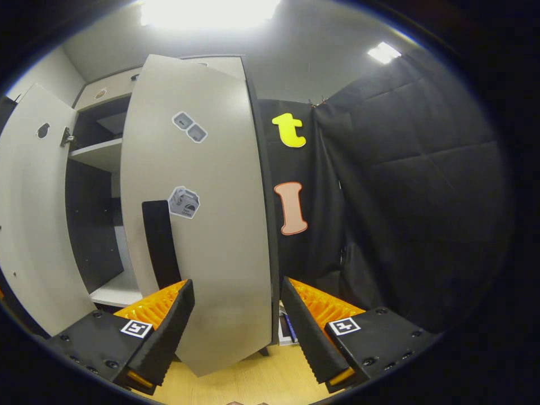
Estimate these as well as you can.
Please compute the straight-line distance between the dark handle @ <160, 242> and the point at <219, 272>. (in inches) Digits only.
4.6
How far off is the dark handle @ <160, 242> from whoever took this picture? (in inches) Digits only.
8.3
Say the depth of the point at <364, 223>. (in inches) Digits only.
35.3
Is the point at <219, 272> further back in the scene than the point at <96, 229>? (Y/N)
N
